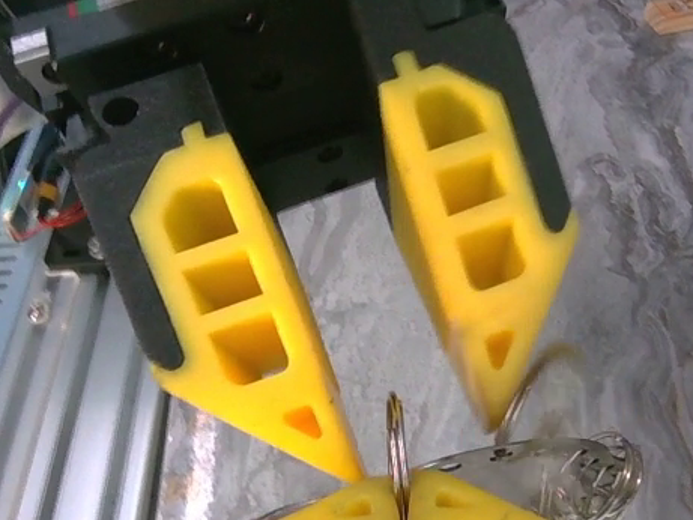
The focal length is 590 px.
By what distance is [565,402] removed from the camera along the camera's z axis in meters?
0.292

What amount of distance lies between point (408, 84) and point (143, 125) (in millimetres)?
46

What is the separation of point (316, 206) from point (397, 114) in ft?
0.949

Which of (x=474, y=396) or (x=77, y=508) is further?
(x=77, y=508)

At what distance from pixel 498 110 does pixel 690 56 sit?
17.80 inches

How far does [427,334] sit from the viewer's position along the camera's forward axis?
0.324m

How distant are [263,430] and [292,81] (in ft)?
0.230

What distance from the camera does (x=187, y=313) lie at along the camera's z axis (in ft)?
0.317

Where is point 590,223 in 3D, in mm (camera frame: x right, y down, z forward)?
(154, -23, 360)

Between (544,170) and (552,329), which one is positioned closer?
(544,170)

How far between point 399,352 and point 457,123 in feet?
0.741

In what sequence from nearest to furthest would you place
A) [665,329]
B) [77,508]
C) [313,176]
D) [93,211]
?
[93,211], [313,176], [77,508], [665,329]

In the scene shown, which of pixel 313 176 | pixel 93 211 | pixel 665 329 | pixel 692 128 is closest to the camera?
pixel 93 211

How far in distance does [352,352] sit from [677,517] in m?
0.178

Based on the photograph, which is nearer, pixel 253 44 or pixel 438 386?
pixel 253 44

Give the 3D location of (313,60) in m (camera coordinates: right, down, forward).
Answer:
(-0.006, -0.040, 0.120)

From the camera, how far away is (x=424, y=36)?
102 millimetres

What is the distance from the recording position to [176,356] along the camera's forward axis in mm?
96

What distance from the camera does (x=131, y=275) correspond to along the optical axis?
3.85 inches

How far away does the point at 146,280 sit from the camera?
98mm

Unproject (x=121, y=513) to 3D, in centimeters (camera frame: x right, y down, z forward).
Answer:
(-10.7, 12.1, 28.3)

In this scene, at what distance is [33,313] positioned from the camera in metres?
0.351

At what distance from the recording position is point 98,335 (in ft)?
1.132
